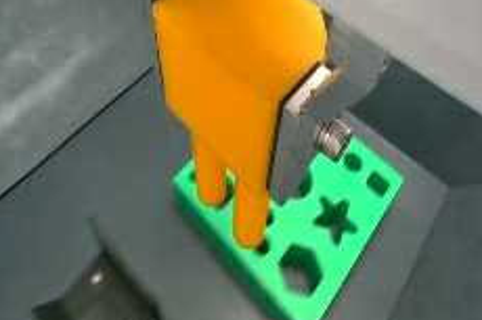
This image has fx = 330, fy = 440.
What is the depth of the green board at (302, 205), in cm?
43.3
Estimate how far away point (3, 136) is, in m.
0.495
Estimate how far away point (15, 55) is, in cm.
50.5
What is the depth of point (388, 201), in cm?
43.8
